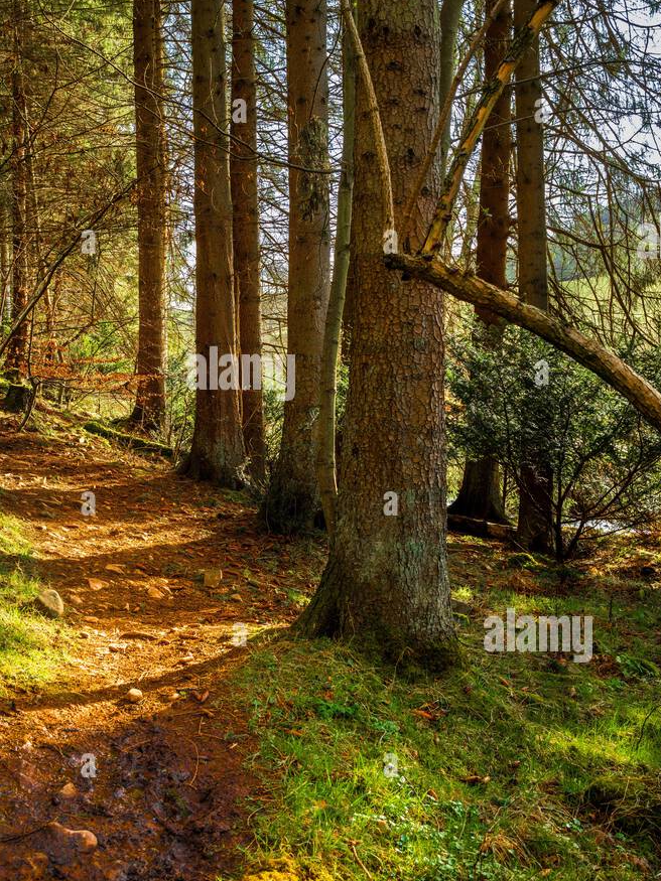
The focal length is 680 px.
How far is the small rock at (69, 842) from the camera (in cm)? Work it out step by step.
Edges: (48, 841), (98, 841)
Real size ≈ 17.8 cm
Size in pixels = 98 − 48 = 50 px
Depth = focal length × real size / size in pixels = 680 × 17.8 / 50 = 242.1 cm
